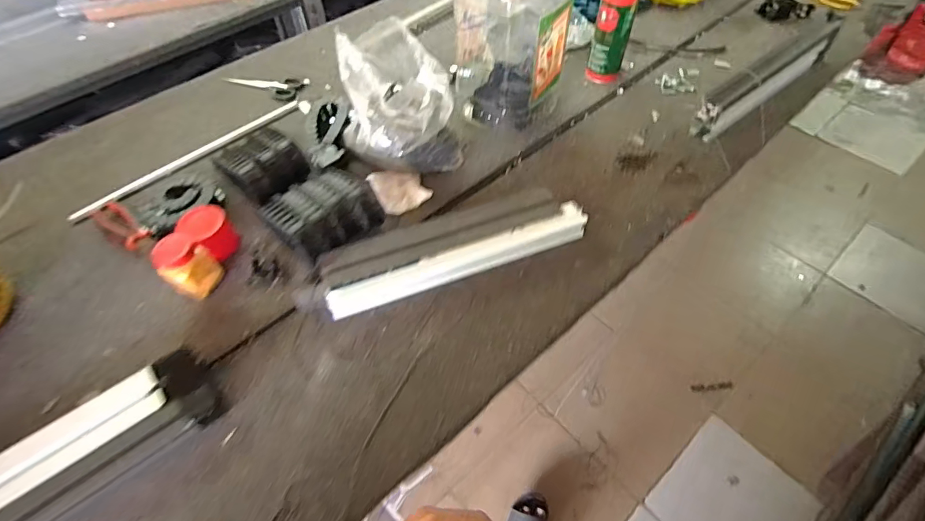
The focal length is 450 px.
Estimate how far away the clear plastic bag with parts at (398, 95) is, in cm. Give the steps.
Edge pixels: (396, 17), (396, 169)
Actual size ≈ 23.8 cm
Size in pixels = 169 - 17 = 152 px
Depth = focal length * actual size / size in pixels = 450 * 23.8 / 152 = 70.5 cm
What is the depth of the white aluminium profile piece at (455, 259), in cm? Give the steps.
Edge pixels: (329, 311), (587, 214)
Actual size ≈ 39.3 cm
Size in pixels = sqrt((587 - 329)^2 + (311 - 214)^2) = 276 px
Depth = focal length * actual size / size in pixels = 450 * 39.3 / 276 = 64.1 cm
